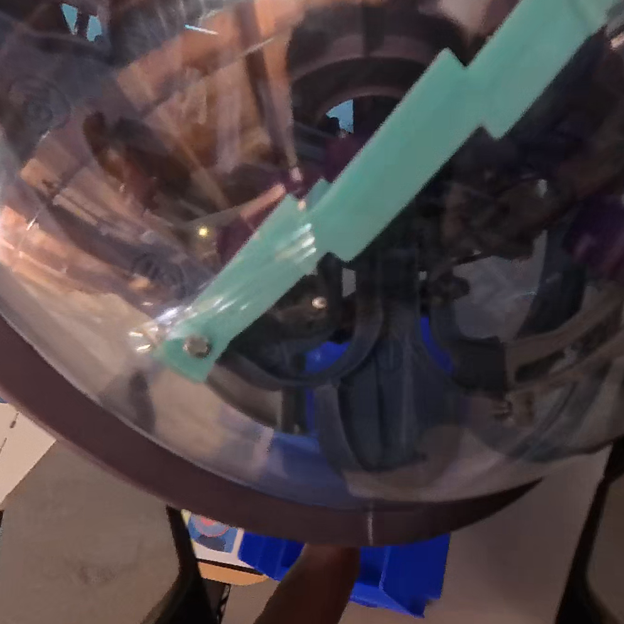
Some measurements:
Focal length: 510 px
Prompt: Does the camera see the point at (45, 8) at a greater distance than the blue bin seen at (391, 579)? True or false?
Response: False.

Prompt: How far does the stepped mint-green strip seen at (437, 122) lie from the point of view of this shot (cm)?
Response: 5.5 centimeters.

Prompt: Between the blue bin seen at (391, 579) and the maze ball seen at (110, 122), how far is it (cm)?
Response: 40.4 centimeters.

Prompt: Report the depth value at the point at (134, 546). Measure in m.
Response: 0.075 meters.

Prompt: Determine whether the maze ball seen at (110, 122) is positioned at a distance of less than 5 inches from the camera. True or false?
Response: True.

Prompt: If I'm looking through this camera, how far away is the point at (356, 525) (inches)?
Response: 3.1 inches.

